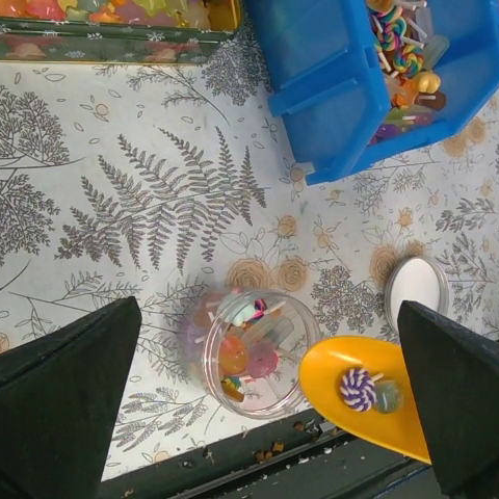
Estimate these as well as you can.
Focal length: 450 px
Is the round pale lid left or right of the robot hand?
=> In the photo, the round pale lid is found to the right of the gripper.
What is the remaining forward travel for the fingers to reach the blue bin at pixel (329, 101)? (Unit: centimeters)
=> Projected onto the approach axis, the distance from the fingertips to the blue bin comes to 19.0 cm.
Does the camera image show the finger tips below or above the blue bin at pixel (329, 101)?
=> In the camera image, the finger tips are below the blue bin at pixel (329, 101).
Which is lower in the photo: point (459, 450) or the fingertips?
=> Point (459, 450) is lower in the photo.
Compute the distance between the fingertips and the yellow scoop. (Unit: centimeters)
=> The yellow scoop lies roughly 14.0 cm from the fingertips.
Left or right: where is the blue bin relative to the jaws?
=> The side of the gripper that the blue bin is on is the right.
